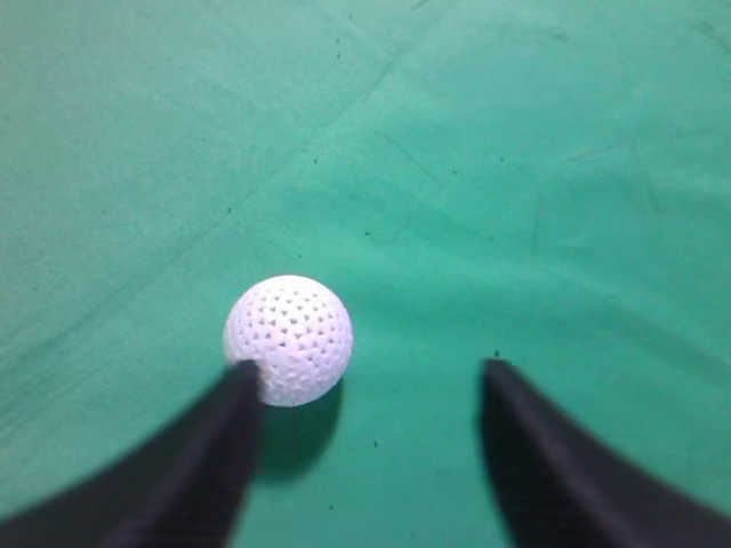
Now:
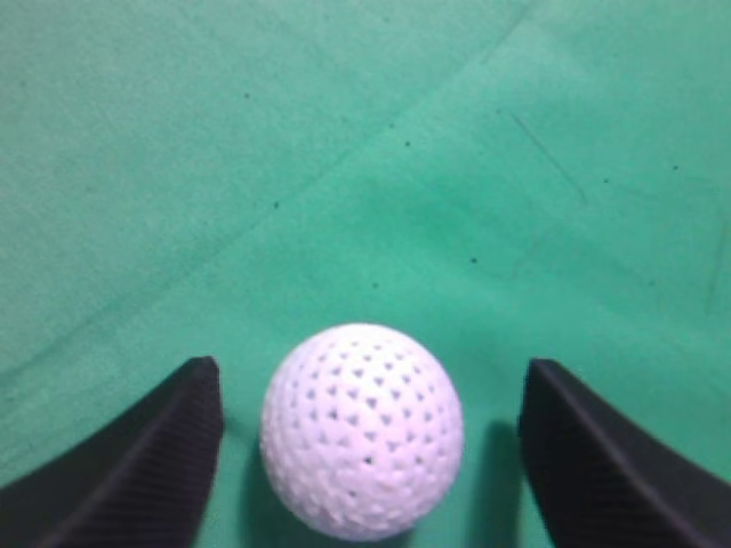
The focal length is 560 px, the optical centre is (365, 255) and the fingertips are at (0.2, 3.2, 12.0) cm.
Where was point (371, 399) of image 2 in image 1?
[284, 310]
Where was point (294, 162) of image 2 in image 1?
[238, 181]
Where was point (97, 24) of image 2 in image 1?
[103, 105]
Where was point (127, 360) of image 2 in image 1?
[137, 320]
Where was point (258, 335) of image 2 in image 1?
[224, 295]
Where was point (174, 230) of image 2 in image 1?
[162, 233]
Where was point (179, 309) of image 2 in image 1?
[170, 284]
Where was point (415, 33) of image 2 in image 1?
[314, 88]
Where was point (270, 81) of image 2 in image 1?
[219, 129]
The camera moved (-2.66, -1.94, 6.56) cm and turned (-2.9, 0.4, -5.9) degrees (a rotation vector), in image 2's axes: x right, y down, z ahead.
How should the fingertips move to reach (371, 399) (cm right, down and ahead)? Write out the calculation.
Match in image 1: (284, 310)
Lens distortion: small
With the camera's turn undone = (284, 310) rotated by (2.9, -0.4, 5.9) degrees = (277, 273)
Shift in y = 273 − 399 = -126 px
Pixels from centre = 273 − 255 = 18 px
Depth = (focal length × move down − pixels from centre × move ahead) ÷ shift = (560 × (-1.94) − 18 × 6.56) ÷ (-126) = (-1086.4 − 118.08) ÷ (-126) = -1204.48 ÷ (-126) = 9.6 cm
Right of the camera = (x − centre x) × depth ÷ focal length = (371 − 365) × 9.6 ÷ 560 = 0.1 cm
Down from the camera = (y − centre y) × depth ÷ focal length = (399 − 255) × 9.6 ÷ 560 = 2.5 cm
From the fingertips = (right, down, depth) − fingertips = (0.1, 2.5, 9.6) − (0.2, 3.2, 12.0) = (-0.1, -0.7, -2.4) cm
Between the fingers? maybe
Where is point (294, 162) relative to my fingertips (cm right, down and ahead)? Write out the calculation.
Match in image 1: (238, 181)
Lens distortion: small
With the camera's turn undone = (238, 181) rotated by (2.9, -0.4, 5.9) degrees = (243, 139)
Shift in x = 243 − 294 = -51 px
Pixels from centre = 243 − 365 = -122 px
Depth = (focal length × move right − pixels from centre × move ahead) ÷ shift = (560 × (-2.66) − (-122) × 6.56) ÷ (-51) = (-1489.6 − (-800.32)) ÷ (-51) = -689.28 ÷ (-51) = 13.5 cm
Right of the camera = (x − centre x) × depth ÷ focal length = (294 − 365) × 13.5 ÷ 560 = -1.7 cm
Down from the camera = (y − centre y) × depth ÷ focal length = (162 − 255) × 13.5 ÷ 560 = -2.2 cm
From the fingertips = (right, down, depth) − fingertips = (-1.7, -2.2, 13.5) − (0.2, 3.2, 12.0) = (-1.9, -5.4, 1.5) cm
Between the fingers? no
